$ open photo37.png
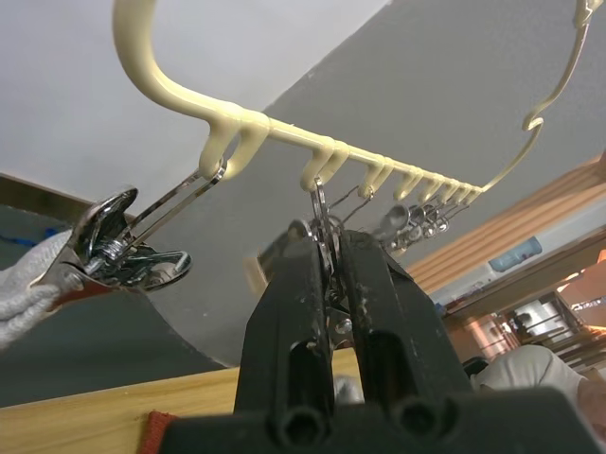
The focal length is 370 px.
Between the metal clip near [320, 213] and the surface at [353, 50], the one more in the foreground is the metal clip near [320, 213].
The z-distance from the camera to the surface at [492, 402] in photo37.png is 47 millimetres.
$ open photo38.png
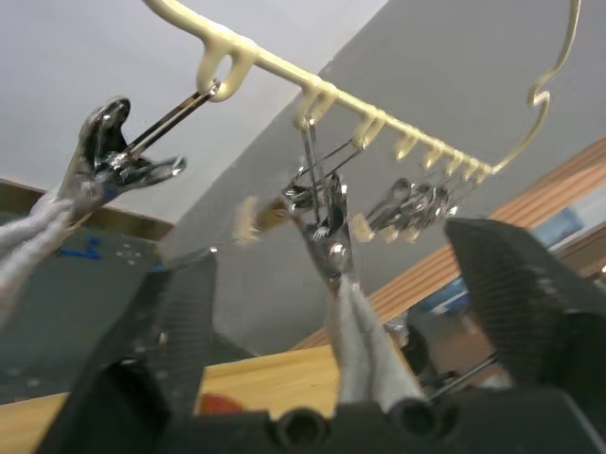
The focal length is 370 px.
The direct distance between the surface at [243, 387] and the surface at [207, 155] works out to 831 millimetres.
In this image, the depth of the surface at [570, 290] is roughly 68 millimetres.
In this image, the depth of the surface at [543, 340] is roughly 68 millimetres.
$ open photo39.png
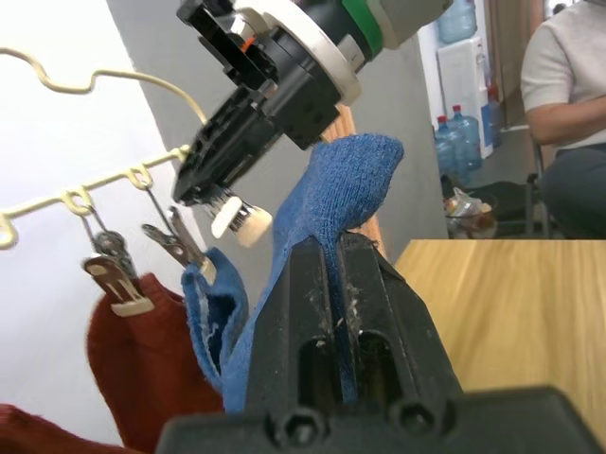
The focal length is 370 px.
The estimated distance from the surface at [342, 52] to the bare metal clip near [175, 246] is 131 millimetres.
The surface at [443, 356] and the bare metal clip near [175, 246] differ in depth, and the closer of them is the surface at [443, 356].
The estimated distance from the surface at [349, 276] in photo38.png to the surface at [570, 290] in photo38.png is 80 millimetres.
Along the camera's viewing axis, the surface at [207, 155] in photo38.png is 1063 millimetres out.
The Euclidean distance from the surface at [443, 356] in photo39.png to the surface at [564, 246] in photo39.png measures 475 millimetres.
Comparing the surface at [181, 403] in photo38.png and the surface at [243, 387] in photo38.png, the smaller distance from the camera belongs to the surface at [181, 403] in photo38.png.
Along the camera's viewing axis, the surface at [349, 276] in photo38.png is 141 millimetres out.
